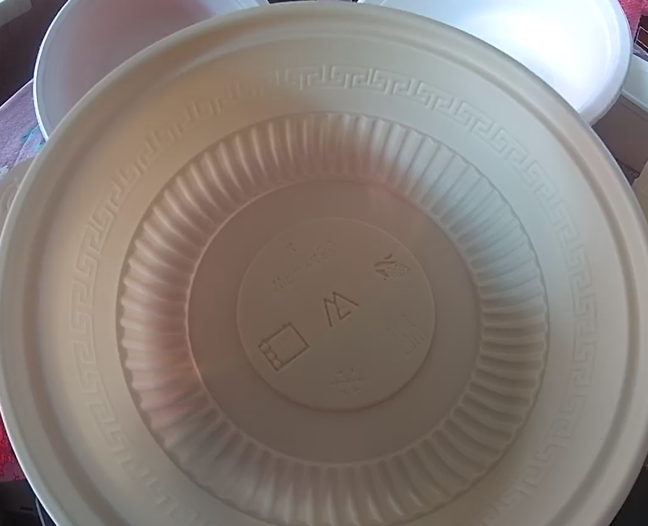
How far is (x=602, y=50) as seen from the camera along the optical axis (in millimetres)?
107

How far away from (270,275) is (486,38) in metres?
0.188

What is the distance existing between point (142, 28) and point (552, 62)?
215mm

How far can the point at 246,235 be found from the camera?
0.105m

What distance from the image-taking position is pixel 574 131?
2.99 inches

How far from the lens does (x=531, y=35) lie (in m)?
0.155

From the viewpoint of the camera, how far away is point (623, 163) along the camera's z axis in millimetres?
170

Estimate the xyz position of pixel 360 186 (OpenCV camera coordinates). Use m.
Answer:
(0.010, -0.022, 0.108)

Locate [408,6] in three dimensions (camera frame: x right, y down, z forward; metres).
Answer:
(0.048, -0.155, 0.186)

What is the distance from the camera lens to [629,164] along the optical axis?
0.166 metres

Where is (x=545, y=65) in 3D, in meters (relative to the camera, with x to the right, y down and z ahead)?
(0.110, -0.102, 0.149)

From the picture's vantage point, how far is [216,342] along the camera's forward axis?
0.316 ft

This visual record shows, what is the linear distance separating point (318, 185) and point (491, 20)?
16.7 cm

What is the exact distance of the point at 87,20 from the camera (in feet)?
0.451

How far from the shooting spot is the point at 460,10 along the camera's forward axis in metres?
0.179

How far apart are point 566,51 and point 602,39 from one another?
0.085 feet
